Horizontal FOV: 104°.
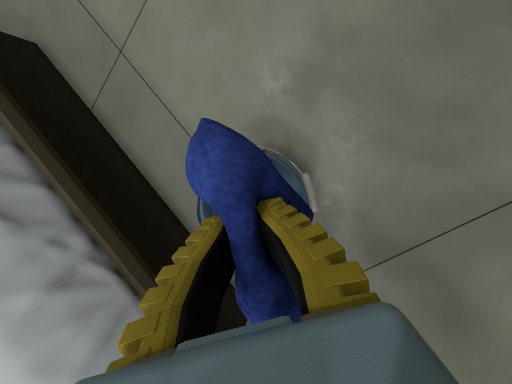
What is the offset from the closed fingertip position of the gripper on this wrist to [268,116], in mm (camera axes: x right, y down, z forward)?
(47, -272, 523)

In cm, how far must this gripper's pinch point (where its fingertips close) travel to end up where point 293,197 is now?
4.2

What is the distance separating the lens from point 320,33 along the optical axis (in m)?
0.562

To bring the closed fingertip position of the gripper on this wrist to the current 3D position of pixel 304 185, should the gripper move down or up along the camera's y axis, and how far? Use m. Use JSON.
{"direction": "up", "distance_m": 0.038}

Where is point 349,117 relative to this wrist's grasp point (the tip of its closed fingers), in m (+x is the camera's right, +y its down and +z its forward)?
(0.280, -0.242, 0.450)

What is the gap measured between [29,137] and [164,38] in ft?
1.723

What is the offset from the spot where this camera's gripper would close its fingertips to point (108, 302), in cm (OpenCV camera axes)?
(-37.1, 25.9, 37.4)

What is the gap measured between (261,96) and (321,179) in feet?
1.095

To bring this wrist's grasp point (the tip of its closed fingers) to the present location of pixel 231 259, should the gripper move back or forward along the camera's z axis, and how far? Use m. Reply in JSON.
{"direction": "back", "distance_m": 0.019}

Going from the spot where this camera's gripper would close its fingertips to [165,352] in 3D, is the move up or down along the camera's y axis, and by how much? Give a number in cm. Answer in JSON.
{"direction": "down", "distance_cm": 2.1}

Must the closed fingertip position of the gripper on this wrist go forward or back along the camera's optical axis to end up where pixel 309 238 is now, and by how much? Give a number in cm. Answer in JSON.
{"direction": "back", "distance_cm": 5.3}

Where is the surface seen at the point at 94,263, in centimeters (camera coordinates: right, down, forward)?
(-43.3, 19.2, 53.7)

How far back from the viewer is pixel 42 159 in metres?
0.571

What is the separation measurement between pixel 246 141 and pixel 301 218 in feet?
0.209

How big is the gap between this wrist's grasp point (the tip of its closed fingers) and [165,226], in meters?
0.778

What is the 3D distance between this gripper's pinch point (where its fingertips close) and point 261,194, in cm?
2.4

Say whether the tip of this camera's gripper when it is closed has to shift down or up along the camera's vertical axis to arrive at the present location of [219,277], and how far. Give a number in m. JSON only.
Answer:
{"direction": "down", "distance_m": 0.021}

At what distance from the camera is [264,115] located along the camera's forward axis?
0.664 meters

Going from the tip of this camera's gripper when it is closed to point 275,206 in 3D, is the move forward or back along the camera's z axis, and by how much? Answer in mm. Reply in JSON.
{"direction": "back", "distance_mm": 19}

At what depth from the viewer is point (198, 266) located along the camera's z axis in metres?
0.093
